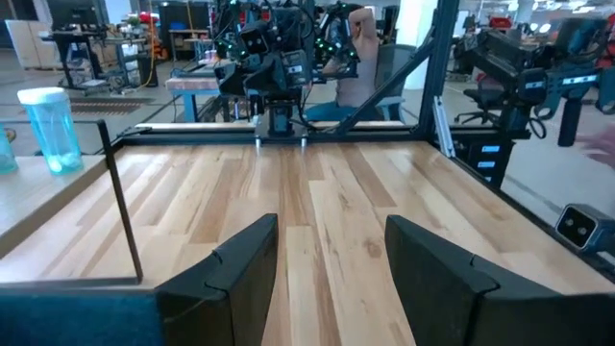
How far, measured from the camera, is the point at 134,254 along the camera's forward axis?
32.2 cm

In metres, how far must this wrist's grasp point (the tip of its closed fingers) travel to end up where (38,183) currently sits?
0.243

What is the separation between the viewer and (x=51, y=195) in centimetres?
21.2

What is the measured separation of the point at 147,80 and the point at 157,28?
835 millimetres

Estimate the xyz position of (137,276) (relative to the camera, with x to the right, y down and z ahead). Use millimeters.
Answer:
(-185, 109, 333)

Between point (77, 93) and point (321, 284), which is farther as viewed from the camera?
point (77, 93)

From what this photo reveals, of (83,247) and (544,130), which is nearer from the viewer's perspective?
(83,247)

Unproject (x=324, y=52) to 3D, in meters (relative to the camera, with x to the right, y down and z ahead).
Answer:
(0.027, -0.222, 0.560)

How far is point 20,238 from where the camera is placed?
7.22 inches

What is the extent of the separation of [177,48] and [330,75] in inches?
218.41

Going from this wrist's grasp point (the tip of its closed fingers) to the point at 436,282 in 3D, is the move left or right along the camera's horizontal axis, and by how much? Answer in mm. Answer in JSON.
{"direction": "right", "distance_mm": 20}

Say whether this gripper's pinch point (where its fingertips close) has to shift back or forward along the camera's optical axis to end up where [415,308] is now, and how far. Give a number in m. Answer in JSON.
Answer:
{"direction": "back", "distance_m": 0.025}

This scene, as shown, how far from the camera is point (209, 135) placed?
0.753 m

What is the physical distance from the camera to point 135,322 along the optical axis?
0.114ft

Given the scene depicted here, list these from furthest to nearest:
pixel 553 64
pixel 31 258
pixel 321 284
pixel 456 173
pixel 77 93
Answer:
pixel 77 93, pixel 553 64, pixel 456 173, pixel 31 258, pixel 321 284

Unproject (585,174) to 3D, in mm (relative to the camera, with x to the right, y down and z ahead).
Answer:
(2422, -10, 2698)

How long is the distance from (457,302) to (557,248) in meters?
0.450

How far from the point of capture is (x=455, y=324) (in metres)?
0.067

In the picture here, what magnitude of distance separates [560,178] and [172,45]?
5471 millimetres

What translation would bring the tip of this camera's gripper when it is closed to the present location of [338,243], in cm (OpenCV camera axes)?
(2.8, 7.0, 29.6)

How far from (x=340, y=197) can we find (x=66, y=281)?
373mm

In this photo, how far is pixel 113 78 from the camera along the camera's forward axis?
487.8 centimetres

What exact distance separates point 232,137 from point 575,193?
2764 millimetres

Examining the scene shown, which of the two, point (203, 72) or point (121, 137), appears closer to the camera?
point (121, 137)

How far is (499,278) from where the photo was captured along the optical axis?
0.064 metres

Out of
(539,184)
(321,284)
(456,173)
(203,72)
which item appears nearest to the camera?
(321,284)

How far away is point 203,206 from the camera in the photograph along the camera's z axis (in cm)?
48.4
